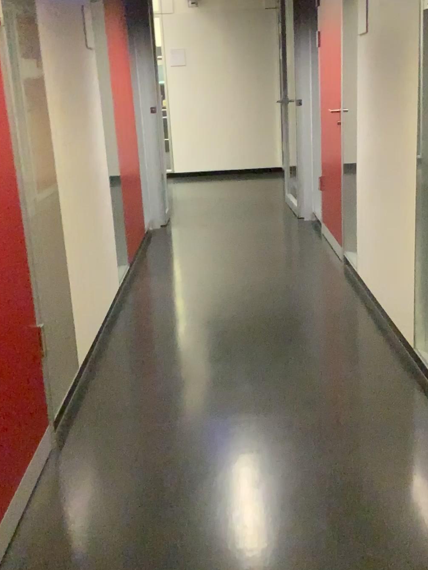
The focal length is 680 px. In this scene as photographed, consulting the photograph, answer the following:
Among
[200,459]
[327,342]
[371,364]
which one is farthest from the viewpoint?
[327,342]

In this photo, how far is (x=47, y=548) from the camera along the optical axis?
202 cm

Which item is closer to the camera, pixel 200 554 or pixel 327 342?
pixel 200 554

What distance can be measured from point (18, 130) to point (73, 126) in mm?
884

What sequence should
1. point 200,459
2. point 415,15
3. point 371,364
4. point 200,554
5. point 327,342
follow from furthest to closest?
point 327,342 > point 371,364 > point 415,15 > point 200,459 > point 200,554

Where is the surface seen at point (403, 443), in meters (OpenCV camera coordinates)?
(0.68, 0.57, 2.43)

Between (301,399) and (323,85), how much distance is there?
113 inches

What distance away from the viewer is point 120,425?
8.84ft

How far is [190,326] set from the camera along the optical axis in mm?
3698

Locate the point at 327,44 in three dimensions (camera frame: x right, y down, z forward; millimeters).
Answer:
(812, -1732, 4758)

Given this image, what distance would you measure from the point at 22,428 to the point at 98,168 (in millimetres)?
1937

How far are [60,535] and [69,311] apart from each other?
1.06 metres

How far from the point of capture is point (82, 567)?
194 cm

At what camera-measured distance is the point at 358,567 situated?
6.10 feet

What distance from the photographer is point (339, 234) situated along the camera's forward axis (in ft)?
15.4

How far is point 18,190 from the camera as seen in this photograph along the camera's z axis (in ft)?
7.70

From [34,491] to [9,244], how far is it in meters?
0.82

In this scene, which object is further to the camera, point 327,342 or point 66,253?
point 327,342

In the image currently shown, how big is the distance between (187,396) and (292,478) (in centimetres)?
75

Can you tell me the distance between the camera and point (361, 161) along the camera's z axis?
348 cm

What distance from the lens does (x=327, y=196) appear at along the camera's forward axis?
16.1ft

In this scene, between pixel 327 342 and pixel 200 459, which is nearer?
pixel 200 459

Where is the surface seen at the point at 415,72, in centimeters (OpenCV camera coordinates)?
(86, -90, 280)
